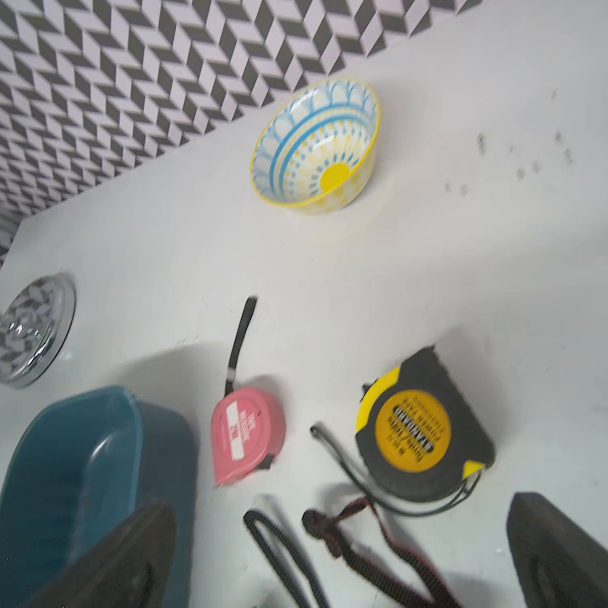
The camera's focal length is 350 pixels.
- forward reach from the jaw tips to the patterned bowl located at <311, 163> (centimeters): 30.1
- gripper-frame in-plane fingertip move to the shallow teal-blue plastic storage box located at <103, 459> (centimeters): left 20.5; down 18.2
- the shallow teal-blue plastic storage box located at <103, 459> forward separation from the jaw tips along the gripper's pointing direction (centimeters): 17.4
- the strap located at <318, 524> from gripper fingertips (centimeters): 1.4
